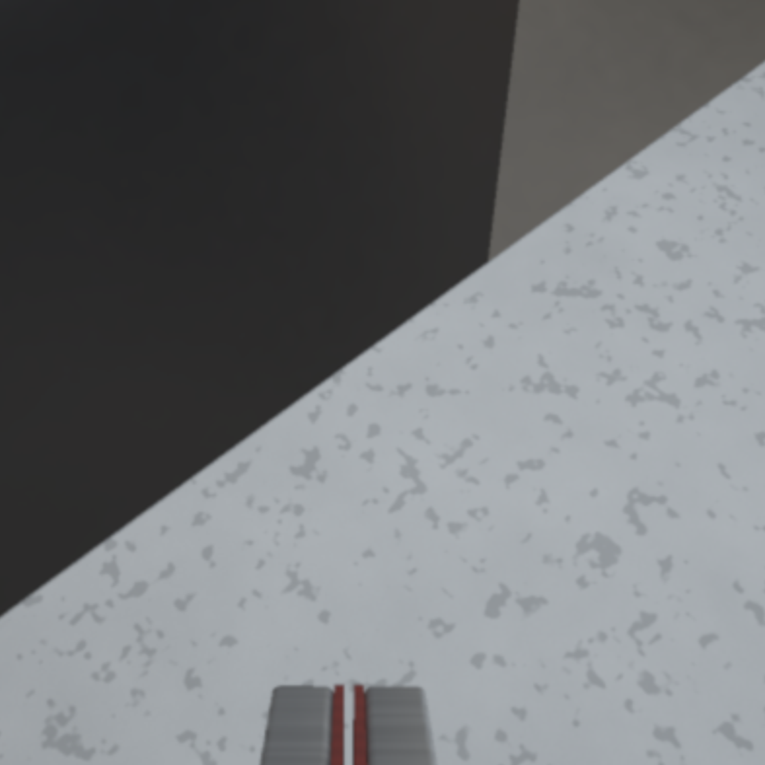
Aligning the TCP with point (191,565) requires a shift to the left.
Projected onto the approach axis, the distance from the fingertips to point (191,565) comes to 14.8 centimeters.
